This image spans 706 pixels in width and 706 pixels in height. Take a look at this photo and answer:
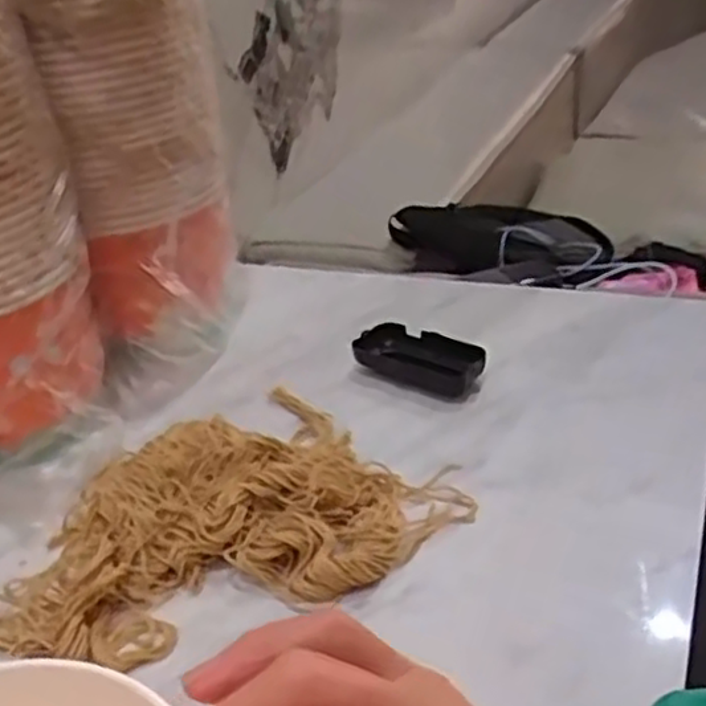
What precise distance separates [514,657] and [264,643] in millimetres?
255

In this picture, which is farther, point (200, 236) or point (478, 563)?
point (200, 236)

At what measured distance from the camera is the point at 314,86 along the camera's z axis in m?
1.27

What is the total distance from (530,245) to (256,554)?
633mm

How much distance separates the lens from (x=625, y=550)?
1.648 feet

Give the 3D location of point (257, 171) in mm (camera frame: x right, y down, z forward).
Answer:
(-127, -241, 1140)

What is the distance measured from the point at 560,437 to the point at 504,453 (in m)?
0.04

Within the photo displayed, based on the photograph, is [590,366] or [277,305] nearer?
[590,366]

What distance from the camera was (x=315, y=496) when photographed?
524mm

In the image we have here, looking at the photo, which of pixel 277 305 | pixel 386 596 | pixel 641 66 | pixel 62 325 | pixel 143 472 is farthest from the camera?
pixel 641 66

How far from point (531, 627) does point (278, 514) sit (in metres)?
0.17

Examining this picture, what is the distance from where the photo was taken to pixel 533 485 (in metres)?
0.56

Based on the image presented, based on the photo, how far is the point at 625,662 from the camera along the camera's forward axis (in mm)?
435

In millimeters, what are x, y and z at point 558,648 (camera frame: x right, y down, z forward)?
(110, 159, 448)

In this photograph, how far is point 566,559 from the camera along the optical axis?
50.3 cm

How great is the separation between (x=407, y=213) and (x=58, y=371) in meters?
0.55

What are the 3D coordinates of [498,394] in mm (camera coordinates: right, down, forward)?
(112, 32, 648)

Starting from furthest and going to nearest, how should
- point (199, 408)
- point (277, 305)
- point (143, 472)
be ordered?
point (277, 305) > point (199, 408) > point (143, 472)

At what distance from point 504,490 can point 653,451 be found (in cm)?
11.2

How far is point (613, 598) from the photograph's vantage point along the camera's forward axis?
1.563 ft

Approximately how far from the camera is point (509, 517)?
0.53m

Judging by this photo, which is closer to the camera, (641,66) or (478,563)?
(478,563)

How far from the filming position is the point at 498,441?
601 millimetres
